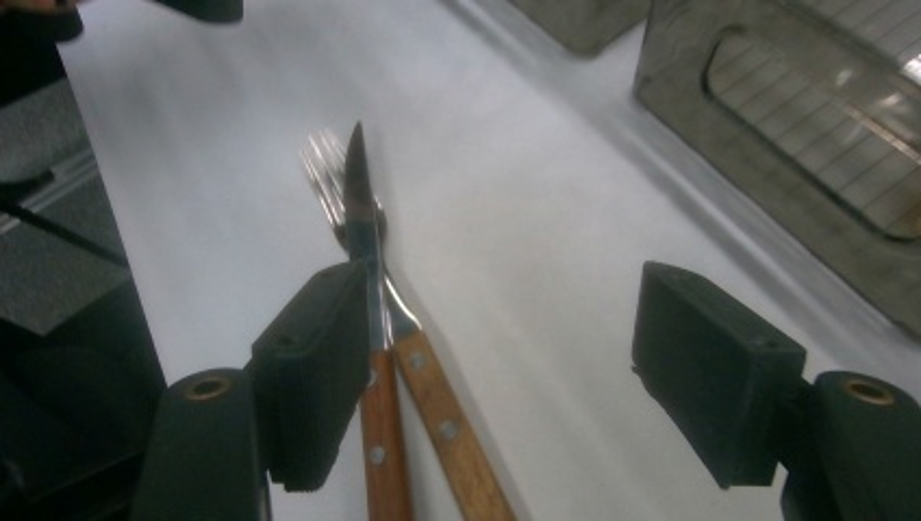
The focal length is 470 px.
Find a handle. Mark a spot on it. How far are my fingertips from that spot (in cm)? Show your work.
Where the fingertips would meet: at (497, 288), depth ~ 11.2 cm
Handle: at (478, 493), depth ~ 15.3 cm
Forward = object depth - fingertip depth = 15.3 - 11.2 = 4.1 cm
Right of the fingertips ~ -0.3 cm
Down from the fingertips ~ 7.0 cm
Straight-line distance = sqrt(forward**2 + right**2 + down**2) = sqrt(4.1**2 + (-0.3)**2 + 7.0**2) = 8.1 cm
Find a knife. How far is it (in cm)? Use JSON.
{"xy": [381, 428], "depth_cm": 16.5}
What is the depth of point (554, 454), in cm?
16.5
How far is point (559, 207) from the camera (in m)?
0.20
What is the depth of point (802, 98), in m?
0.20
